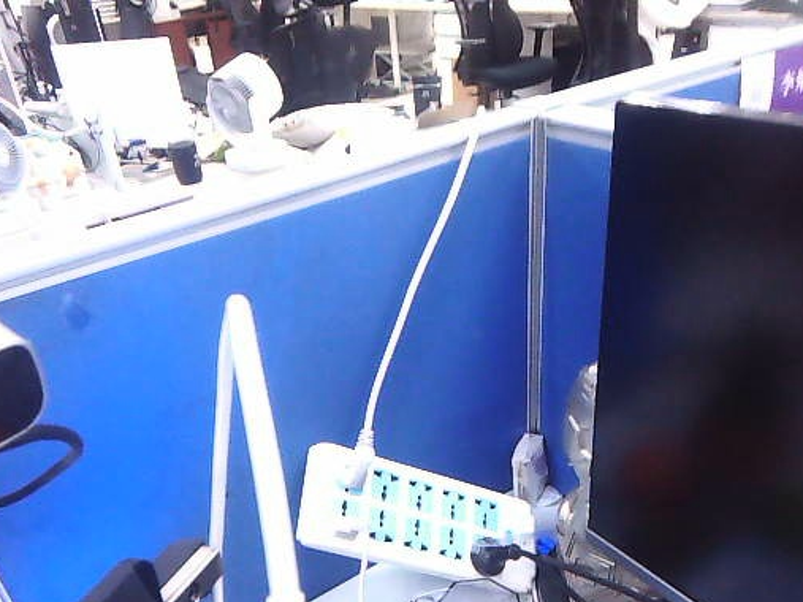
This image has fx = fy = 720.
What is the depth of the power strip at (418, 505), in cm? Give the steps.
Actual size ≈ 9.8 cm
Edge pixels: (404, 566), (427, 473)
Apparent size = √((427 - 404)² + (566 - 473)²) = 96 px
Depth = focal length · actual size / apparent size = 720 · 9.8 / 96 = 73.5 cm
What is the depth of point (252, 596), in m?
0.750
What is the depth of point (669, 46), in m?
3.411
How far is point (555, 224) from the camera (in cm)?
72.3
